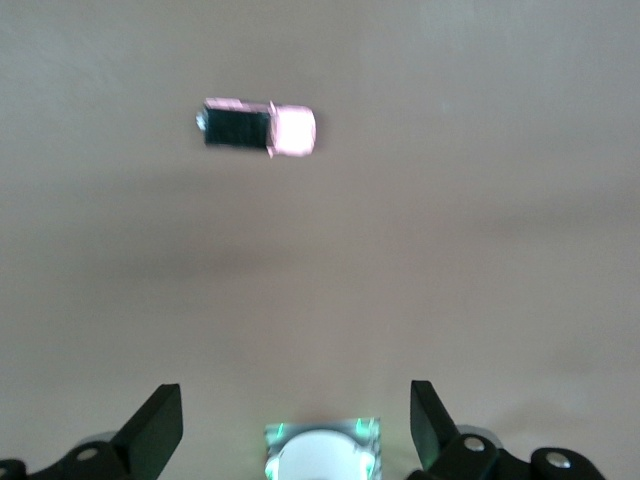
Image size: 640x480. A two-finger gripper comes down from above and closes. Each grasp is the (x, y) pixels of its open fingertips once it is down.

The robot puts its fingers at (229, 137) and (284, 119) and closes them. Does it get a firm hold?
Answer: No

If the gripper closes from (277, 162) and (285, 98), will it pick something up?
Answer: Yes

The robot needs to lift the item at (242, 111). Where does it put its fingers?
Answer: [[256, 157], [257, 97]]

